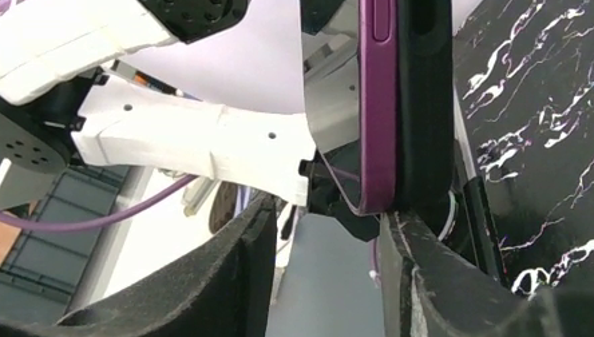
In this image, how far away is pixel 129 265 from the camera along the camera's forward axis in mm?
2427

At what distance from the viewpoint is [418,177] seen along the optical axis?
0.406 feet

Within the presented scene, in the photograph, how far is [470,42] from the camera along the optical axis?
2.097ft

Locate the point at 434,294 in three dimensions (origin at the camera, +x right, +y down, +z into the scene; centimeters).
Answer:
(2.0, 1.8, 8.2)

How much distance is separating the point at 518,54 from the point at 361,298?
0.976ft

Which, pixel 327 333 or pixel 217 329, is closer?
pixel 217 329

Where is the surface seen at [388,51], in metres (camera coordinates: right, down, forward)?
(0.018, -0.023, 0.112)

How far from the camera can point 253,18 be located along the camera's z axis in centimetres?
72.4

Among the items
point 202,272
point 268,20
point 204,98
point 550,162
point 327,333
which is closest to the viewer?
point 202,272

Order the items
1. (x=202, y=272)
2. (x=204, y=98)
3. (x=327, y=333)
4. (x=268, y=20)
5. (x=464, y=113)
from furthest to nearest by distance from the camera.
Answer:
1. (x=204, y=98)
2. (x=268, y=20)
3. (x=327, y=333)
4. (x=464, y=113)
5. (x=202, y=272)

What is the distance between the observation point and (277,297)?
2.797 ft

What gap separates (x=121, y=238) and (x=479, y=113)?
7.245 ft

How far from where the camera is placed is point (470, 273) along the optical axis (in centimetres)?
9.1

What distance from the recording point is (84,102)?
0.482 m

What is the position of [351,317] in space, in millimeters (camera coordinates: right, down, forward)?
(59, 159, 625)

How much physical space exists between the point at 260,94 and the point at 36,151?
0.370 m

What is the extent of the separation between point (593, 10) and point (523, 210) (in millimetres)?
182

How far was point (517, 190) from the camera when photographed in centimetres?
45.6

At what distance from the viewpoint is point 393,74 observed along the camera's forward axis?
0.114 meters

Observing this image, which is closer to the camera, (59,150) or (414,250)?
(414,250)

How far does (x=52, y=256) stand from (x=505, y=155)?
7.352 feet

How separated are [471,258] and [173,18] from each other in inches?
11.65

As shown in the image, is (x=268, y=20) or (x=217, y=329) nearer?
(x=217, y=329)
